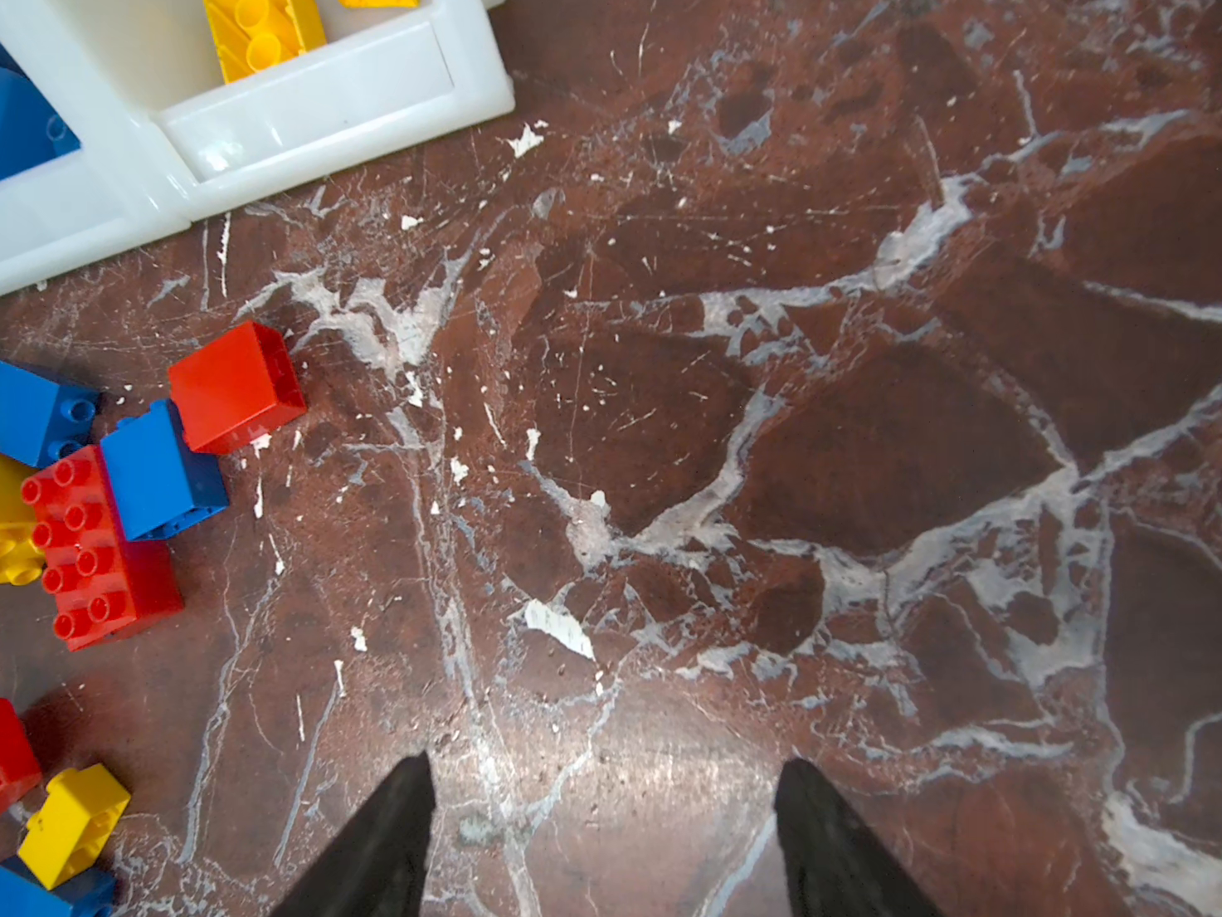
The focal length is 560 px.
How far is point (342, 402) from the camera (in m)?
0.207
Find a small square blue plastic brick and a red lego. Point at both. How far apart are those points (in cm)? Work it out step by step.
Small square blue plastic brick: at (166, 482), depth ≈ 20.3 cm
Red lego: at (232, 385), depth ≈ 19.9 cm
Gap across the image ≈ 4.2 cm
Depth gap = 20.3 − 19.9 = 0.4 cm
Distance = √(gap across the image² + depth gap²) = √(4.2² + 0.4²) = 4.2 cm
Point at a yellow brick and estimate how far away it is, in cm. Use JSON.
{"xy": [72, 824], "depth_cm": 20.3}
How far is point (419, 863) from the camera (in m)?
0.087
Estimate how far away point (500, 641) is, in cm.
19.0
